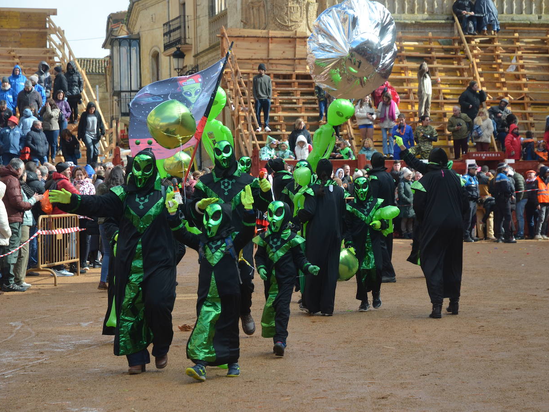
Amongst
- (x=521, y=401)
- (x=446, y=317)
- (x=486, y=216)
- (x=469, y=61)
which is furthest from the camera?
(x=469, y=61)

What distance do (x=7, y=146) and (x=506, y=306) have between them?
1238 cm

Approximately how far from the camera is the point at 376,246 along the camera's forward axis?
10.5 m

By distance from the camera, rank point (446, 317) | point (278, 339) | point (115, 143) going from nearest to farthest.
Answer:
point (278, 339), point (446, 317), point (115, 143)

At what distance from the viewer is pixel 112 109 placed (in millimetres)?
52793

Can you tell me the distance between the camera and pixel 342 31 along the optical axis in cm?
1643

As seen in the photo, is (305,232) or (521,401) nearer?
(521,401)

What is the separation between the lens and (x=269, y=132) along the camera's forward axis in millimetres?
23880

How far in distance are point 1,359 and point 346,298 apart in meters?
5.28

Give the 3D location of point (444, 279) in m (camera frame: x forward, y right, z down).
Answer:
(9.67, 2.00, 0.87)

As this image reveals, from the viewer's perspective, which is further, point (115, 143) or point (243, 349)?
point (115, 143)

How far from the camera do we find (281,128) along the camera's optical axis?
24656 millimetres

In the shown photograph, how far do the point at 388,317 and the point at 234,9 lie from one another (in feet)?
85.5

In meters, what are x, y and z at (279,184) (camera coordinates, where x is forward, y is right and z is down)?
(9.83, 0.06, -0.25)

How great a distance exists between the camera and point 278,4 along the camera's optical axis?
3080 centimetres

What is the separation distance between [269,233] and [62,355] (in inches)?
89.6

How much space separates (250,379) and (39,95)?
1627cm

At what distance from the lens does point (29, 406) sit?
5919mm

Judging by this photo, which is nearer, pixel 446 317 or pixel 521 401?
pixel 521 401

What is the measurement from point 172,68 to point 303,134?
82.8ft

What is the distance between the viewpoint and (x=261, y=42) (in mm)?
29011

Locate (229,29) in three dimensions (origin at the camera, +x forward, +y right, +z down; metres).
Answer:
(29.26, -1.59, -6.26)

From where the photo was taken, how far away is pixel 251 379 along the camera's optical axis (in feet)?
21.9
